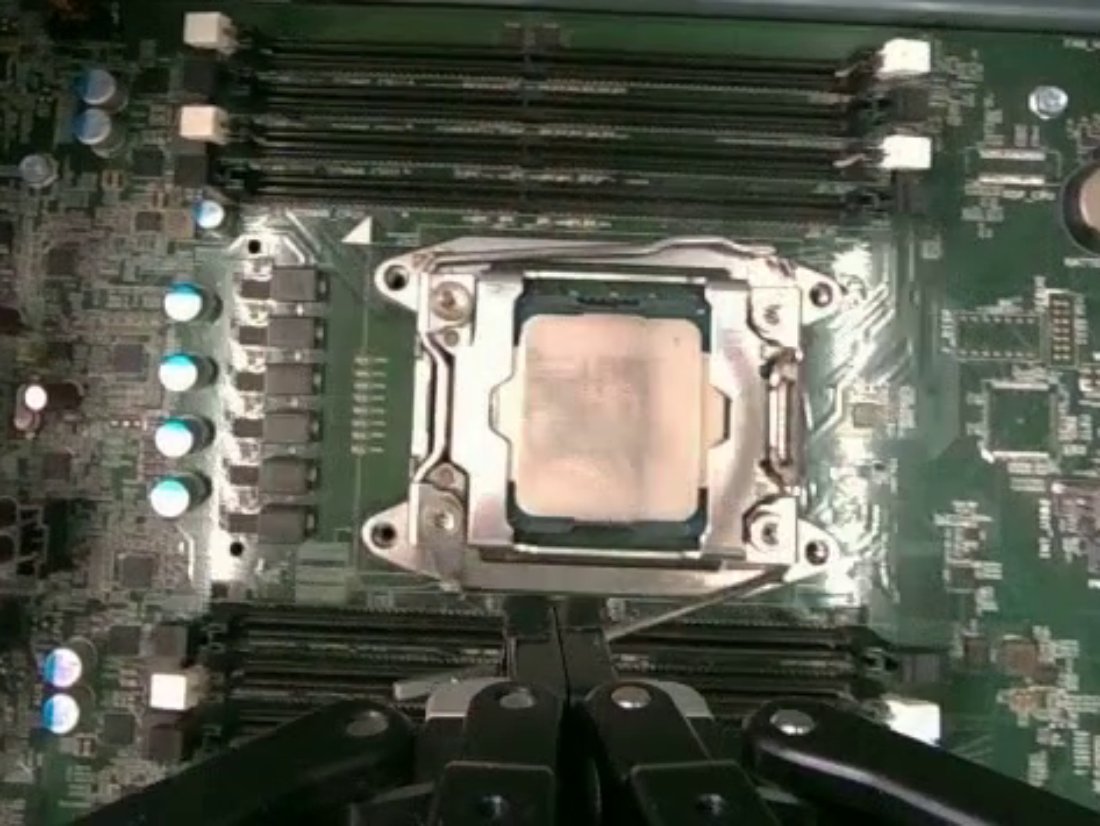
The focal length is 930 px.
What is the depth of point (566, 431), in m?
0.194
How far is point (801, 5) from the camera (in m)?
0.204
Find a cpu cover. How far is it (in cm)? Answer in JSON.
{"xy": [761, 424], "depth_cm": 19.6}
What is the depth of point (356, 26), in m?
0.209
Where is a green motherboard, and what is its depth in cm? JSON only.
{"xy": [1059, 415], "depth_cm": 20.3}
